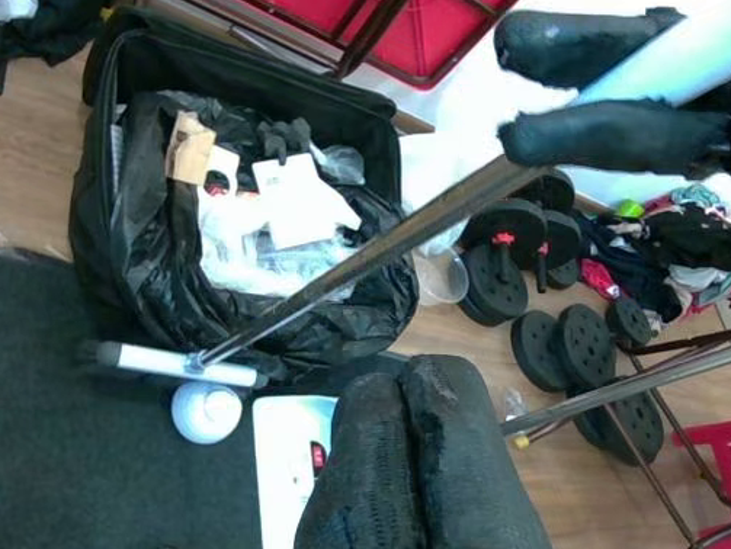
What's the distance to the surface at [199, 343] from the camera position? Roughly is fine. 29 inches
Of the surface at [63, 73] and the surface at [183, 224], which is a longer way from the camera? the surface at [63, 73]
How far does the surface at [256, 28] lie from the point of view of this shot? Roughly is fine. 42 inches
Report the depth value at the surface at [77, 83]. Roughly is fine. 39 inches
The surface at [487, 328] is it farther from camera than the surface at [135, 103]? yes
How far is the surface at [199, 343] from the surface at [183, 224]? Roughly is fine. 6 inches
